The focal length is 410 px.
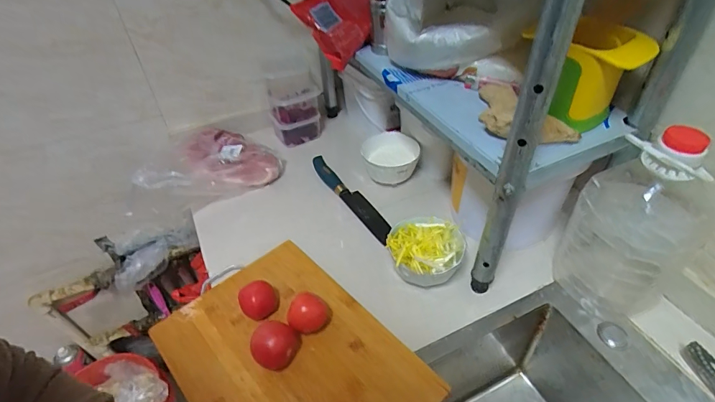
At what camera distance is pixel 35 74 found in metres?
0.772

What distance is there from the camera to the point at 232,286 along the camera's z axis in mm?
620

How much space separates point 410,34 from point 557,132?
236mm

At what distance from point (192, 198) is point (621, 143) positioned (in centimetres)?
67.9

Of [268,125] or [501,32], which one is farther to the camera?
[268,125]

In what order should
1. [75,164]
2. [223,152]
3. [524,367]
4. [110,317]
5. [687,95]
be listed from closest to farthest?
1. [687,95]
2. [524,367]
3. [223,152]
4. [75,164]
5. [110,317]

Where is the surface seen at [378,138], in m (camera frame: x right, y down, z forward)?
(0.041, -0.124, 0.816)

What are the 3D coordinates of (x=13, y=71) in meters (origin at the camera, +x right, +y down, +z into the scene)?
(-0.629, -0.237, 0.761)

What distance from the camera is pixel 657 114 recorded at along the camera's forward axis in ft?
1.723

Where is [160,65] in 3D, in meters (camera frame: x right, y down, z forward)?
(-0.388, -0.267, 0.819)

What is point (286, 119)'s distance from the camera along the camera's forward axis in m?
0.909

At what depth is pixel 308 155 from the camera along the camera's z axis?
0.971 metres

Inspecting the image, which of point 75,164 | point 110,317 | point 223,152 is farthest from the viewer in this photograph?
point 110,317

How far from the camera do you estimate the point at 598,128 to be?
51.3 centimetres

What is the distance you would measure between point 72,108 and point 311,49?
49.4cm

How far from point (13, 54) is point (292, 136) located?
1.695 ft

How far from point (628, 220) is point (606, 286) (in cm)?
12.9

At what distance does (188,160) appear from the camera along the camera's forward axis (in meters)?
0.750

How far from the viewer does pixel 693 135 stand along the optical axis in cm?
43.7

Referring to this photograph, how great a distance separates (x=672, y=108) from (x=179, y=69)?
32.62 inches

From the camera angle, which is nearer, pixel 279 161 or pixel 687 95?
pixel 687 95

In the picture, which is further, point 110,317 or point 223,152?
point 110,317

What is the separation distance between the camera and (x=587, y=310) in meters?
0.588
